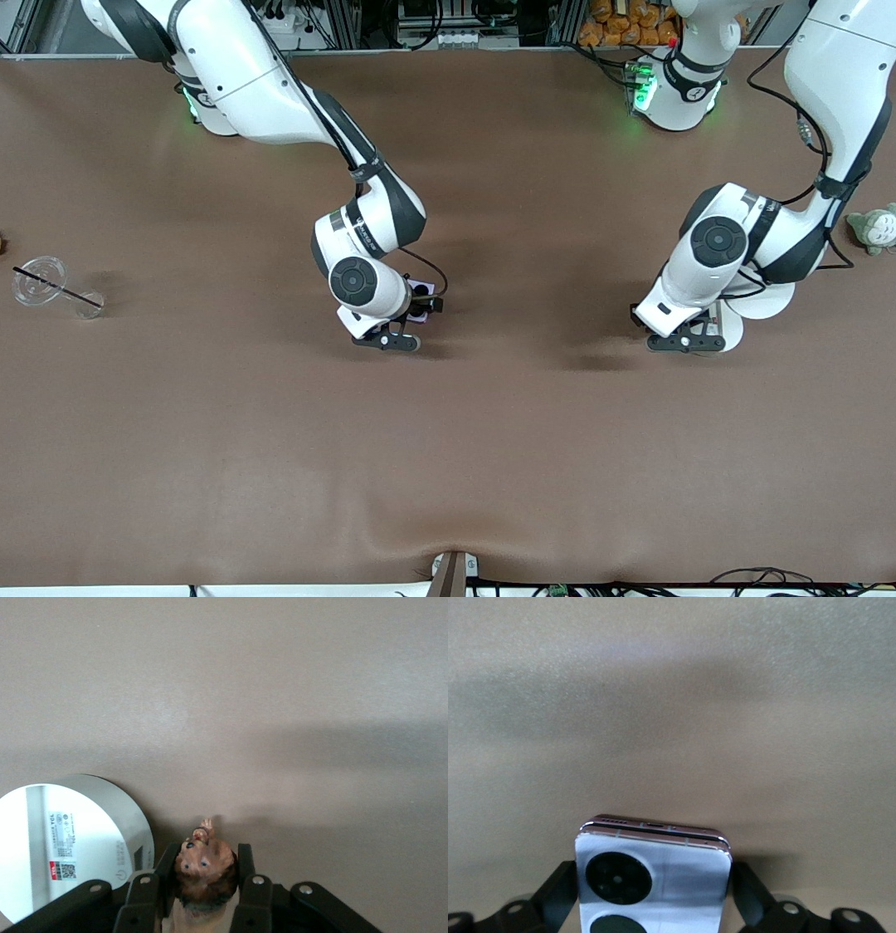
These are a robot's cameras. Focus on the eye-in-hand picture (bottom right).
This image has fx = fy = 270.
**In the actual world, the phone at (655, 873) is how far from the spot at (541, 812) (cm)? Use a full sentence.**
The direct distance between the phone at (655, 873) and the spot at (541, 812) works out to 6.8 centimeters.

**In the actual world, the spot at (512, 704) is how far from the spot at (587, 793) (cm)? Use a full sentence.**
The direct distance between the spot at (512, 704) and the spot at (587, 793) works out to 5.3 centimeters.

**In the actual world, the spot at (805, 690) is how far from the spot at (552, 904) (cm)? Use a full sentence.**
The direct distance between the spot at (805, 690) and the spot at (552, 904) works out to 14.0 centimeters.

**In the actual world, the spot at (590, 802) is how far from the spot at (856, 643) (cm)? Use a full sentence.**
The direct distance between the spot at (590, 802) and the spot at (856, 643) works out to 13.3 centimeters.

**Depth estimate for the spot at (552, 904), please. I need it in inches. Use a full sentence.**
The range from the camera to the spot at (552, 904) is 4.6 inches.

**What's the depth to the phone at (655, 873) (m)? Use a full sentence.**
Looking through the camera, the phone at (655, 873) is about 0.127 meters away.

